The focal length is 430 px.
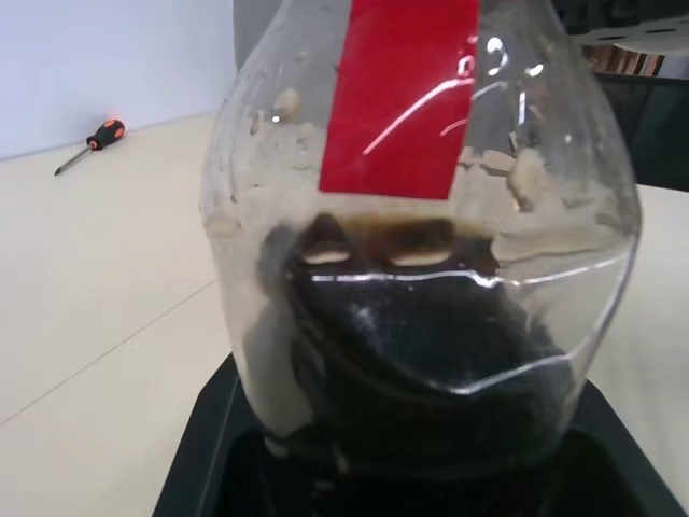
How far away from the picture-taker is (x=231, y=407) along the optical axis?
6.7 centimetres

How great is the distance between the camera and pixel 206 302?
0.920 feet

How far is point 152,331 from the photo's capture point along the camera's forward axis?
0.258 meters

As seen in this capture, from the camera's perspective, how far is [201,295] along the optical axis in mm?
286

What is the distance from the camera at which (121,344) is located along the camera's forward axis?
0.811ft

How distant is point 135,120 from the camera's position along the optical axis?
2.019 ft

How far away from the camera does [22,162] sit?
1.605ft

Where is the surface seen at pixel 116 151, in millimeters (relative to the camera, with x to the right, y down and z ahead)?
(-294, -141, 540)

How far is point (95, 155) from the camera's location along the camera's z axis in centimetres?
52.2

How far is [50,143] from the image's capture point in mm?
525

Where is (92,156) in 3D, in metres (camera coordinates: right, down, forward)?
(-0.313, -0.129, 0.518)

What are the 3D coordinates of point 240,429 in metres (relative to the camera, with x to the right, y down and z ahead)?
(-0.016, 0.026, 0.064)
